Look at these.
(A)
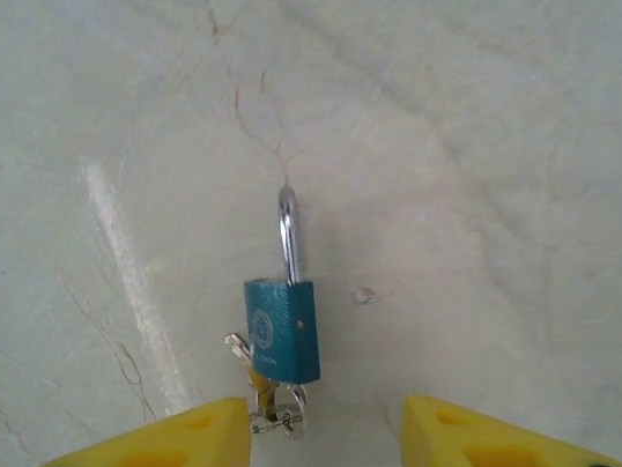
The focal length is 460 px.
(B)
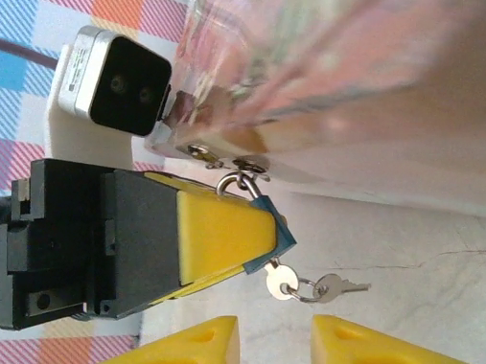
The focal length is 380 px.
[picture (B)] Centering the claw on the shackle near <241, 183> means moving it 13 mm to the left and 6 mm up.
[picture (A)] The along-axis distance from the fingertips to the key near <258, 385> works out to 27 mm.
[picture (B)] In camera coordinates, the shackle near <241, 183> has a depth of 158 mm.
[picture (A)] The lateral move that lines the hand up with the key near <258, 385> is 18 mm to the left.
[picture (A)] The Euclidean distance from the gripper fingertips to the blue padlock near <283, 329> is 27 mm.
